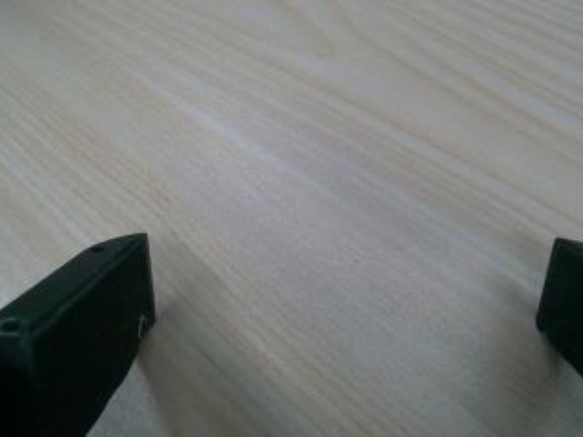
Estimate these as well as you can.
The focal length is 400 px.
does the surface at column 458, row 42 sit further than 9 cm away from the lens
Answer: yes
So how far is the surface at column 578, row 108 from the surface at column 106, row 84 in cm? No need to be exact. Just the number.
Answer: 16
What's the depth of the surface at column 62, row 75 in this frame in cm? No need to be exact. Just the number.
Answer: 14
